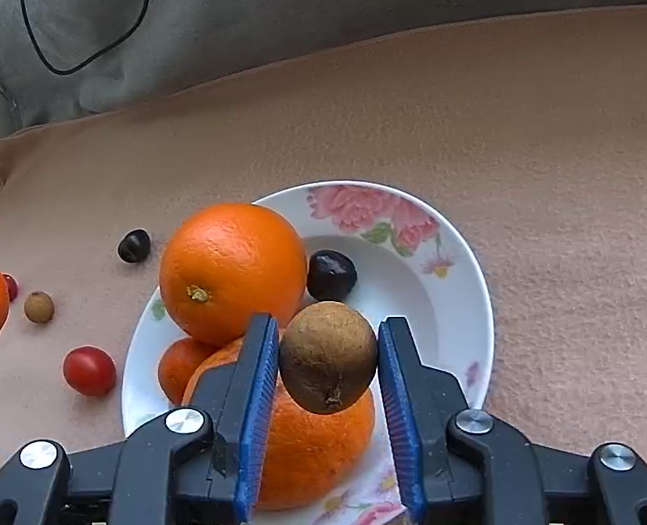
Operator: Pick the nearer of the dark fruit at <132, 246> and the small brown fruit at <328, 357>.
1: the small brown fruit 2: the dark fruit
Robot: 1: the small brown fruit
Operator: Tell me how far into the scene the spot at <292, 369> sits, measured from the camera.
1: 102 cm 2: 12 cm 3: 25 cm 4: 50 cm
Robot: 2: 12 cm
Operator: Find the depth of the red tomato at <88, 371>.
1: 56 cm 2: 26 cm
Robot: 2: 26 cm
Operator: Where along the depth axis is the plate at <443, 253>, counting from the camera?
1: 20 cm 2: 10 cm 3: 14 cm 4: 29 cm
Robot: 1: 20 cm
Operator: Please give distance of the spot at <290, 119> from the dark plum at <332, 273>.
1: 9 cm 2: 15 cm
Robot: 2: 15 cm
